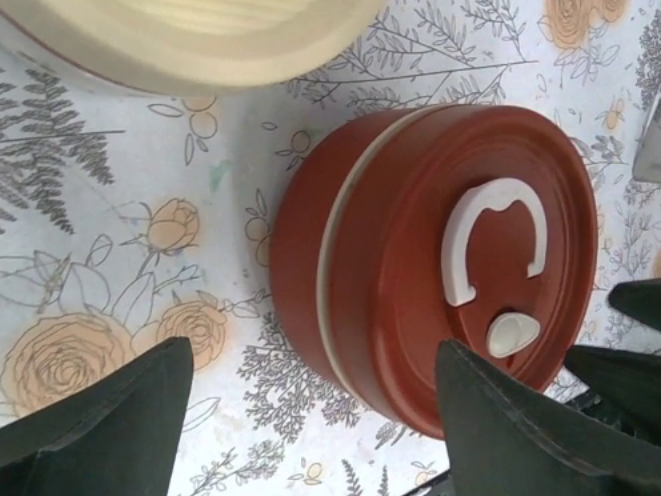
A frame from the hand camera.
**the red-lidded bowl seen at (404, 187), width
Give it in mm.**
The red-lidded bowl seen at (404, 187): about 124 mm.

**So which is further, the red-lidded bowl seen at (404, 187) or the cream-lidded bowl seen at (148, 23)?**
The more distant is the red-lidded bowl.

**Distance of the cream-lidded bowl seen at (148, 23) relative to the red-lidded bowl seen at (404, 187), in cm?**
Around 8.1 cm.

